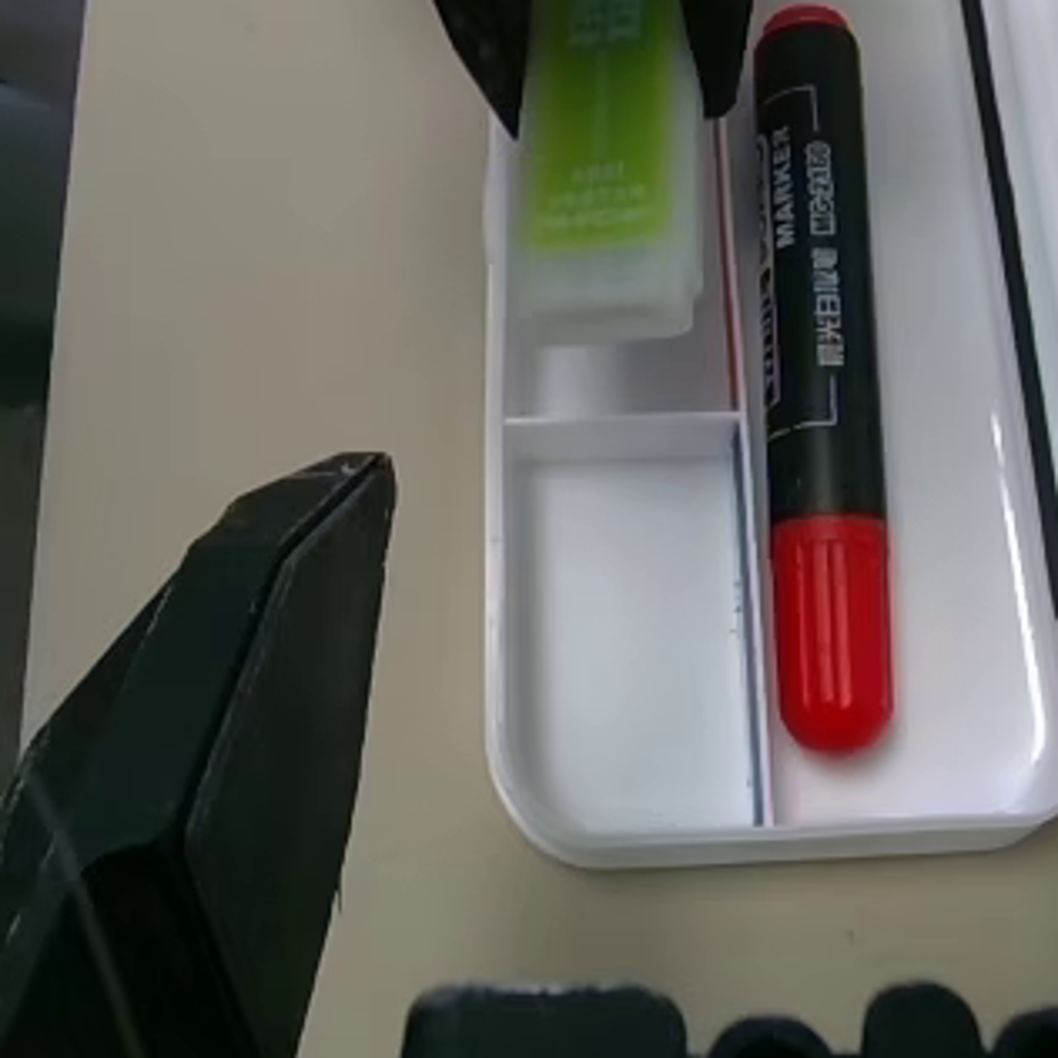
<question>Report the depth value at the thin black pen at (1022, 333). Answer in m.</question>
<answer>Around 0.211 m.</answer>
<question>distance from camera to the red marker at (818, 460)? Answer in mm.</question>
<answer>Around 195 mm.</answer>
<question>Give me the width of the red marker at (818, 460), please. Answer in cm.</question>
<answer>Around 1.6 cm.</answer>
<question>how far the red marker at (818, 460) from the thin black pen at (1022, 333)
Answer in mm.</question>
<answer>Around 43 mm.</answer>
